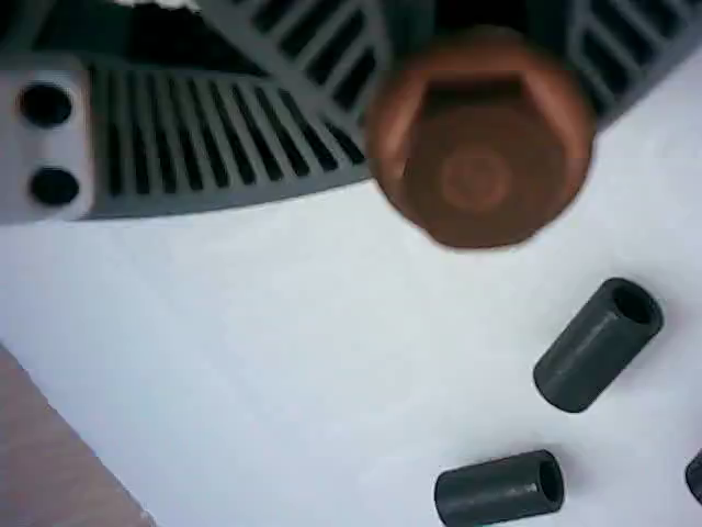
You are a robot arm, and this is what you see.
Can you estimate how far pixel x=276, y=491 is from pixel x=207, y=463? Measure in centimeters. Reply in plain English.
I get 3.0 cm.
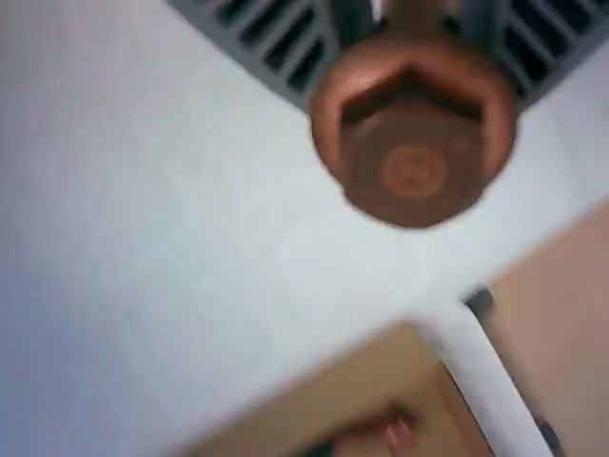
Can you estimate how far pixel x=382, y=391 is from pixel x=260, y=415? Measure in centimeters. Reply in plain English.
I get 9.7 cm.
